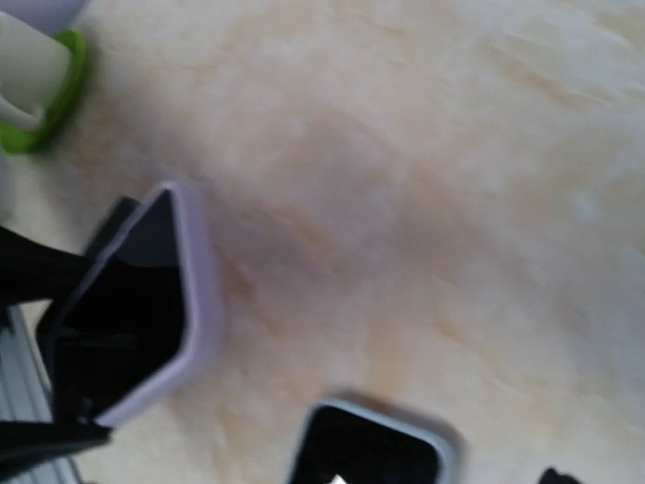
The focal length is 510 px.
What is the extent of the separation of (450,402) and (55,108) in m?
0.451

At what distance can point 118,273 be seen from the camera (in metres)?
0.211

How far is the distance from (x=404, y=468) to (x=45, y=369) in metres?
0.300

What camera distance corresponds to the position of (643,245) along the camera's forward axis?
19.8 cm

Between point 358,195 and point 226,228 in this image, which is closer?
point 358,195

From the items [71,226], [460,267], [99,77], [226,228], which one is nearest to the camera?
[460,267]

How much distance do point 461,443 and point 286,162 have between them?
18.6 cm

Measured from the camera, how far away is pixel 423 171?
0.857 ft

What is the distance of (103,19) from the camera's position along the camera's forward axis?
0.501 metres

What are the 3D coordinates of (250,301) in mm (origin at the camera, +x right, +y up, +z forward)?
(-38, -34, 292)

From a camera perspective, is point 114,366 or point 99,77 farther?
point 99,77

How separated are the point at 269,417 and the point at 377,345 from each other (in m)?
0.071

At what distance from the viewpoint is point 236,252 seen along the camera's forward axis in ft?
1.009

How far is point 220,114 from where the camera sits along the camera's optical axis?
353 millimetres

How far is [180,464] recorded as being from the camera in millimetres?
282

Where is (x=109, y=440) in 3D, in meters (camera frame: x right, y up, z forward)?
(-0.090, -0.085, 0.205)

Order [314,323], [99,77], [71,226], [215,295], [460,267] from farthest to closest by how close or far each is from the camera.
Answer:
[99,77] > [71,226] > [314,323] > [460,267] > [215,295]

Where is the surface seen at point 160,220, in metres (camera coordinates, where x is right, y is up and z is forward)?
(-0.060, 0.008, 0.191)

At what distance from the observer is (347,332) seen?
25.6cm

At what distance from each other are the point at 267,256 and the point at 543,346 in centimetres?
15.7

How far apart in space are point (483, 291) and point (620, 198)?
7.5cm

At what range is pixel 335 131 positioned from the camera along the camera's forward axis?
0.977ft

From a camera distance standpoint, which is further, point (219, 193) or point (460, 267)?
point (219, 193)
